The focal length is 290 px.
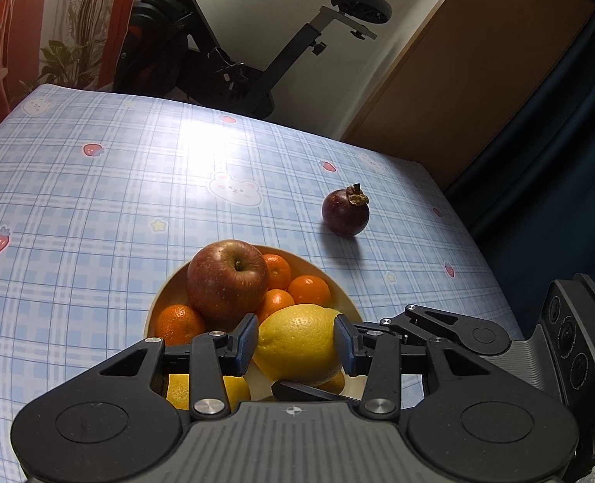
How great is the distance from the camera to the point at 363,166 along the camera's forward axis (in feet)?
1.703

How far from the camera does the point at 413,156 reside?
2.271ft

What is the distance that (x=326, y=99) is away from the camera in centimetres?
123.6

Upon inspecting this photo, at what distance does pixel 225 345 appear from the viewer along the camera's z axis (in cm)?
10.1

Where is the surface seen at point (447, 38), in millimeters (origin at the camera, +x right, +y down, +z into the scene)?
(328, -449, 458)

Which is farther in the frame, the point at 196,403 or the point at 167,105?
the point at 167,105

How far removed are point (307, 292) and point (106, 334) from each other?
0.172m

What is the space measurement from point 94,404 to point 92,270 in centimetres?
19.3

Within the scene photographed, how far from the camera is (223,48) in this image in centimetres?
104.8

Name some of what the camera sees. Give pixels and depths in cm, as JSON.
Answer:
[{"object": "table", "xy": [106, 191], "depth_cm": 24.9}]

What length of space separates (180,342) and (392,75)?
65.8cm

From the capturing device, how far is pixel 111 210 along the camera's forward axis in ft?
0.789

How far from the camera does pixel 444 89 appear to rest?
547mm

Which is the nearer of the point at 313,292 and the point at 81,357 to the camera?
the point at 81,357

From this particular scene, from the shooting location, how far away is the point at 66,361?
5.85 inches

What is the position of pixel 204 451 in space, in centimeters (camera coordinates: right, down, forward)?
(-1.8, 4.2, 4.4)

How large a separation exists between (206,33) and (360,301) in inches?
39.23

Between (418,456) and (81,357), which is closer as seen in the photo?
(418,456)
